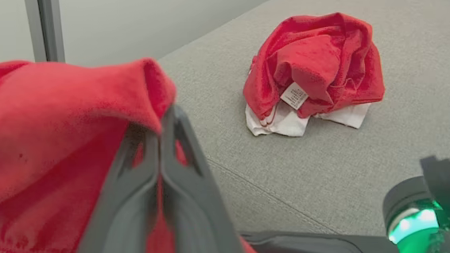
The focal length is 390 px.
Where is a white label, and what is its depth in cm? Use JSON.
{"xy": [293, 96], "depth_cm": 46.4}
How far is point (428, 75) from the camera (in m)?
0.584
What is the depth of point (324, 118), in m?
0.487
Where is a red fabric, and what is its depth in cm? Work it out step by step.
Position in the image: (318, 52)
Endpoints: (248, 75), (378, 54)
Apparent span = √((378 - 248)² + (75 - 54)²) = 132 px
Physical span ≈ 15.6 cm
Depth = focal length × physical span / apparent span = 390 × 15.6 / 132 = 46.1 cm
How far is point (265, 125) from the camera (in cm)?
46.7
